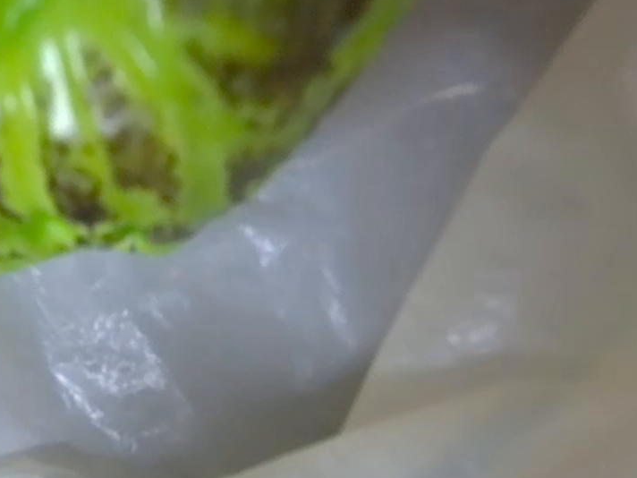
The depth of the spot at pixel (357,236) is 96 millimeters.
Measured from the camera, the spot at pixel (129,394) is 89 millimeters away.
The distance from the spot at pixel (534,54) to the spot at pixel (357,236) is 31 millimeters.
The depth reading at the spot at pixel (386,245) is 96 millimeters.
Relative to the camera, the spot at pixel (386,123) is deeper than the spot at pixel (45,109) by 54 millimeters.
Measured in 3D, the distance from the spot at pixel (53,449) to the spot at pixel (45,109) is 63 millimeters.
